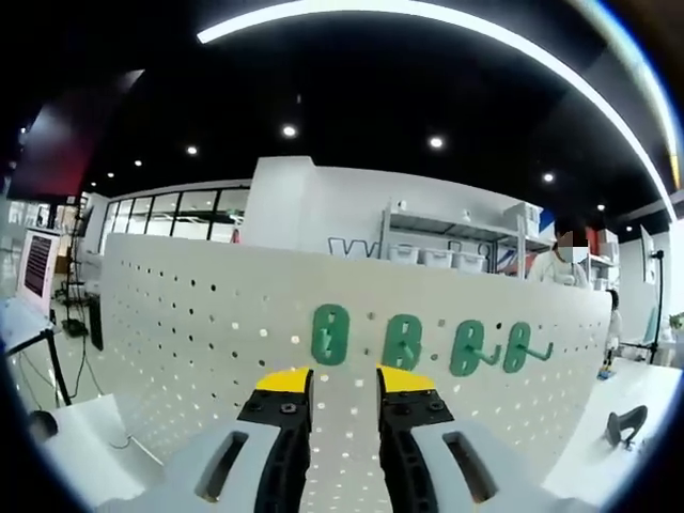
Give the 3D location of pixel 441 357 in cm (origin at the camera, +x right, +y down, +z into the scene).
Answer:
(7.0, 6.8, 14.4)

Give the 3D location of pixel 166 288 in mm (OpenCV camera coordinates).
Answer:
(-176, 23, 170)

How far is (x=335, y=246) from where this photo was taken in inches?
101.63

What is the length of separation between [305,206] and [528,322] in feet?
8.415

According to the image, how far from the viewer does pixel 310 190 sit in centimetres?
261.2

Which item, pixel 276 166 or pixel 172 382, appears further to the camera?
pixel 276 166

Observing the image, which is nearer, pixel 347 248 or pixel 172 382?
pixel 172 382

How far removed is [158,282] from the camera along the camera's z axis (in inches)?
6.76

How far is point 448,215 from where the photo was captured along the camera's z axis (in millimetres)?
2530

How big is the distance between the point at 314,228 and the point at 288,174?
0.737 meters

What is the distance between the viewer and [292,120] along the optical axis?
7.556 feet

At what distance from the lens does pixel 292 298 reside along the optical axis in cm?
15.7

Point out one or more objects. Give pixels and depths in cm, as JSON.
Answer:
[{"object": "metal shelf", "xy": [454, 230], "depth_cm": 224.9}, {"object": "white pegboard", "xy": [214, 321], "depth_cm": 16.2}]

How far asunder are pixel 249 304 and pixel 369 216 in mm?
2524

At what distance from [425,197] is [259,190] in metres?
2.032

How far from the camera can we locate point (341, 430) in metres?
0.145

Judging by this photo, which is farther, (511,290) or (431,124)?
(431,124)

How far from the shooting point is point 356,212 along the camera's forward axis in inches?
102.45
